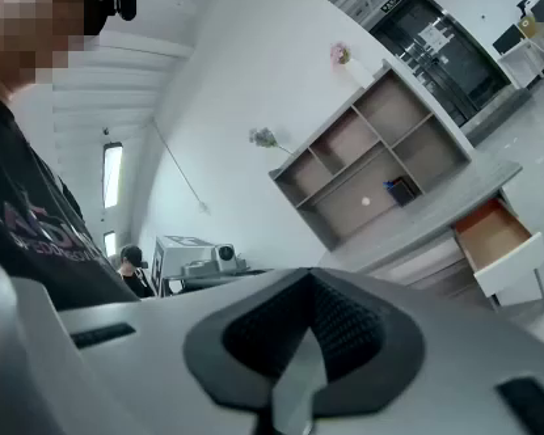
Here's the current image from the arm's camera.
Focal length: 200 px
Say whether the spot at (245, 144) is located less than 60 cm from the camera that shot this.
no
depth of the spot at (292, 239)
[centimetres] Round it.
Around 134 cm.
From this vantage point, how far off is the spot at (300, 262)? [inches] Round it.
Looks like 55 in.
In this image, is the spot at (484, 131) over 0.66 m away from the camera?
yes
